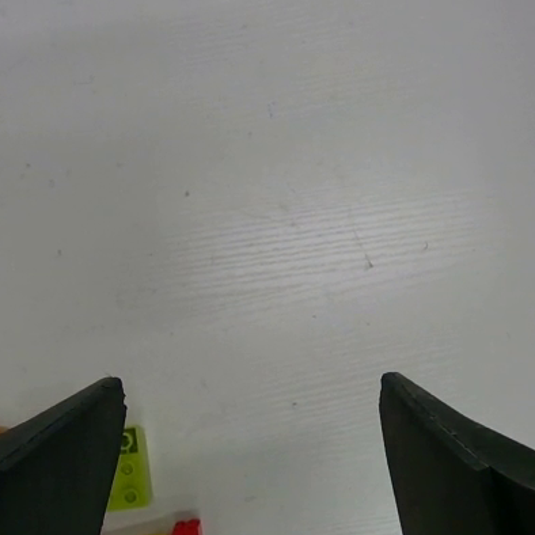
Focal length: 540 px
The green brick seen at [129, 490] sideways from the fingers: how far?
(A) right 3.0 inches
(B) left 3.0 inches
Answer:
B
How far past the fingertips, in the pointing direction, is the green brick seen at [129, 490]?
(A) 2.9 inches
(B) 1.6 inches
(C) 0.9 inches
(D) 0.5 inches
Answer:
B
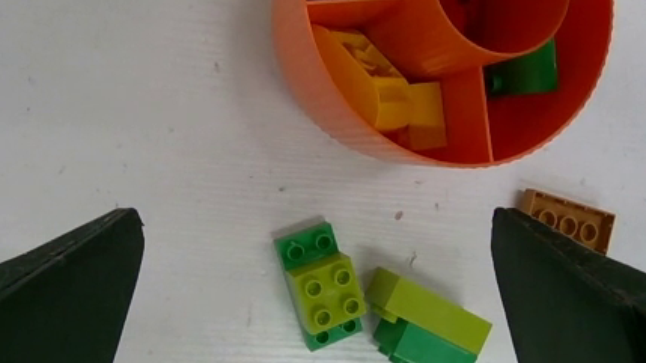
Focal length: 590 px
The tan plastic brick seen at [583, 223] sideways from the fingers: how far?
(A) right 6.4 inches
(B) left 6.4 inches
Answer:
A
How far past the fingertips, in the pointing direction, is the tan plastic brick seen at [583, 223]?
(A) 4.6 inches
(B) 2.5 inches
Answer:
A
